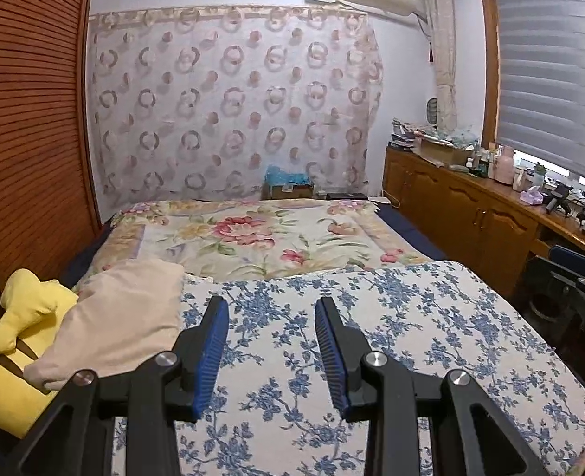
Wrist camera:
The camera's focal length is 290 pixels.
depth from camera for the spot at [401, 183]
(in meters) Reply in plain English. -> Roughly 2.13 meters from the viewpoint.
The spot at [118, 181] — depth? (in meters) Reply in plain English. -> Close to 1.87 meters.
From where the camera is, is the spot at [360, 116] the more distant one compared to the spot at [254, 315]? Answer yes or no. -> Yes
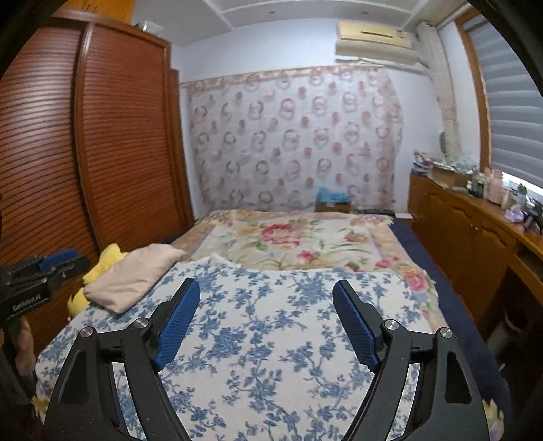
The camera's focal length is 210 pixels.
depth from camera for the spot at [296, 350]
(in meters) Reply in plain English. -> Roughly 0.25 meters from the viewpoint.
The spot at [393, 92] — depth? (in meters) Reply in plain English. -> Close to 1.48 meters.
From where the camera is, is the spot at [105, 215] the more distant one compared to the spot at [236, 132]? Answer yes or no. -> No
